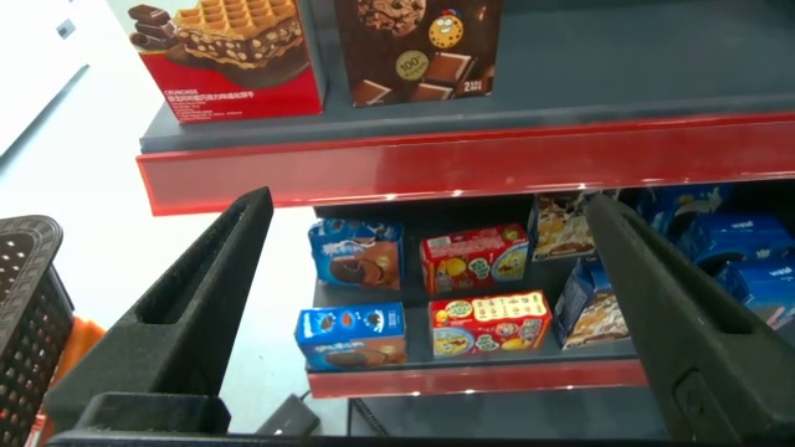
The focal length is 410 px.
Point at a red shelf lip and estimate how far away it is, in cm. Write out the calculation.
Pixel: (497, 162)
Edge pixels: (465, 133), (469, 195)
Size in the image = √((469 - 465)² + (195 - 133)²) = 62 px
Actual size ≈ 3.9 cm
Depth = focal length · actual size / size in the image = 410 · 3.9 / 62 = 25.8 cm
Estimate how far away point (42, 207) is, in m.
1.665
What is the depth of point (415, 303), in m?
0.587
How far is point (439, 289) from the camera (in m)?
0.585
